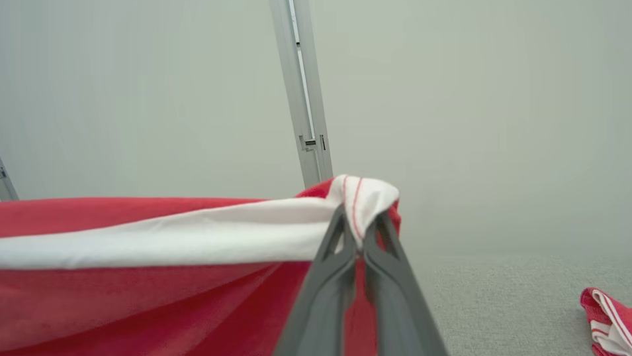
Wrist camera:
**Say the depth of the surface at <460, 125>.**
About 642mm

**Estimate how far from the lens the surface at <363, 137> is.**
About 711mm

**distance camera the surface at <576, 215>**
About 626mm

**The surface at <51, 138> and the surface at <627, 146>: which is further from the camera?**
The surface at <51, 138>

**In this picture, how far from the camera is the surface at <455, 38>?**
About 599mm

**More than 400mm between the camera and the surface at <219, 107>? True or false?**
True

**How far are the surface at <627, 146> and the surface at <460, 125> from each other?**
About 317mm

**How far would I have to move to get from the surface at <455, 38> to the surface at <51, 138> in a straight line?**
About 1093mm

